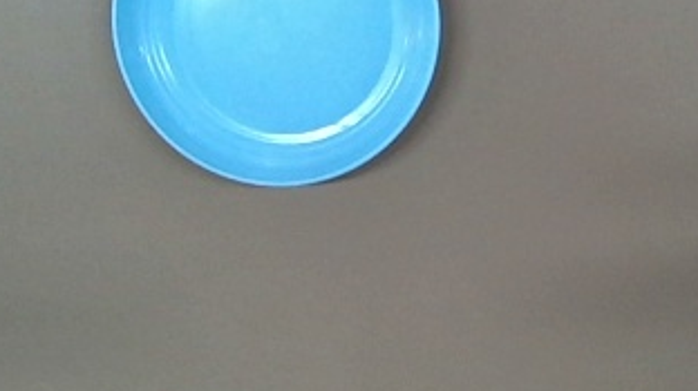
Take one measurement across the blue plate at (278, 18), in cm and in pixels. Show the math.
Real span ≈ 20.2 cm
Edges: (112, 22), (441, 22)
Span in pixels = 441 - 112 = 329 px
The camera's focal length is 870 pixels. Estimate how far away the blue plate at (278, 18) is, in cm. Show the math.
Distance = focal length × real span / span in pixels = 870 × 20.2 / 329 = 53.4 cm
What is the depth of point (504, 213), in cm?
56.7
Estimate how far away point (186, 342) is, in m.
0.58
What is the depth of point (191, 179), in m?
0.56
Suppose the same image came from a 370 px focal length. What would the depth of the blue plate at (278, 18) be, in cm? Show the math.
Distance = focal length × real span / span in pixels = 370 × 20.2 / 329 = 22.7 cm
